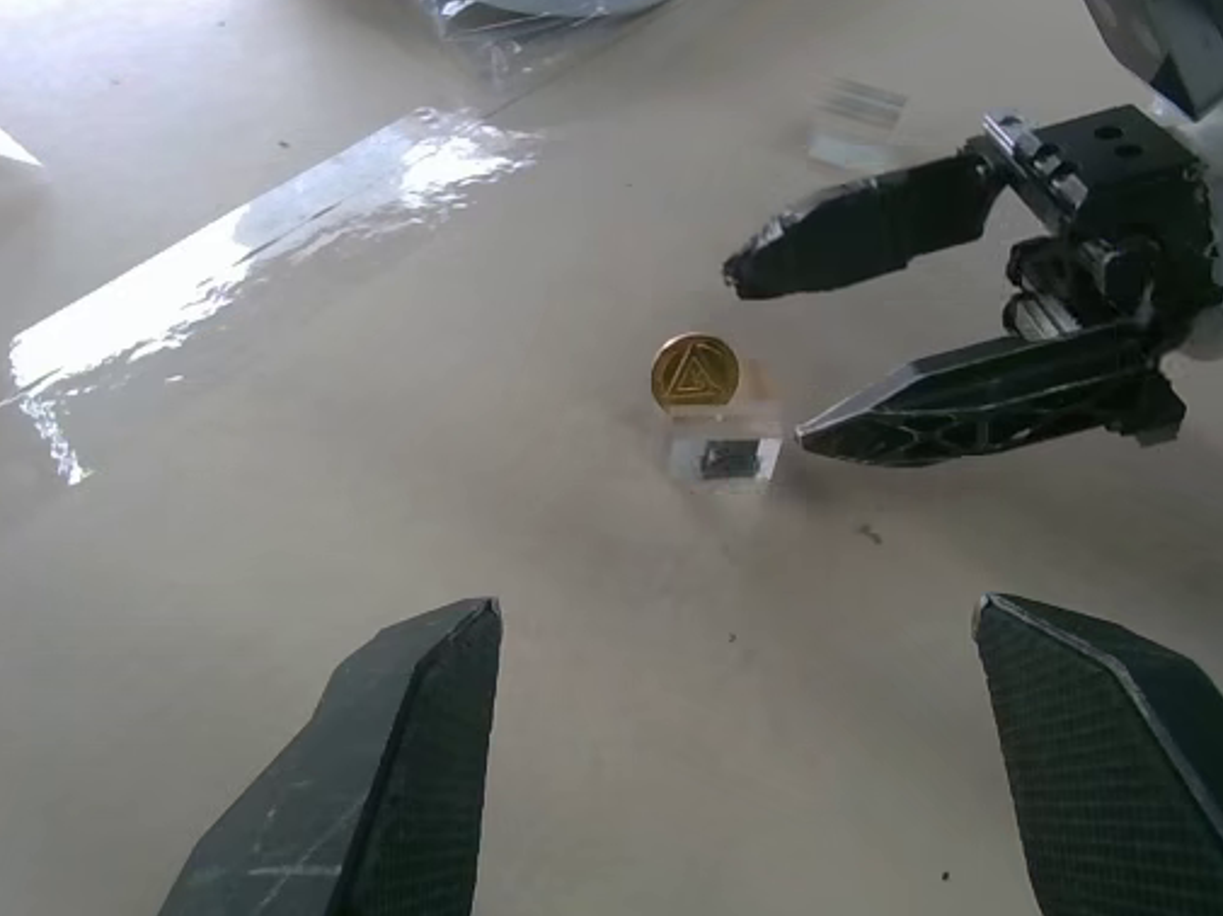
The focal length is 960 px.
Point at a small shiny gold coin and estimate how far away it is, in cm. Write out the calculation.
Pixel: (696, 367)
Opposite edges: (652, 371), (739, 371)
Apparent span = 739 - 652 = 87 px
Real span ~ 2.4 cm
Distance = focal length * real span / apparent span = 960 * 2.4 / 87 = 26.5 cm
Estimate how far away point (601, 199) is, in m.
0.323
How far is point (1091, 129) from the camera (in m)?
0.218
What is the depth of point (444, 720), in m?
0.079
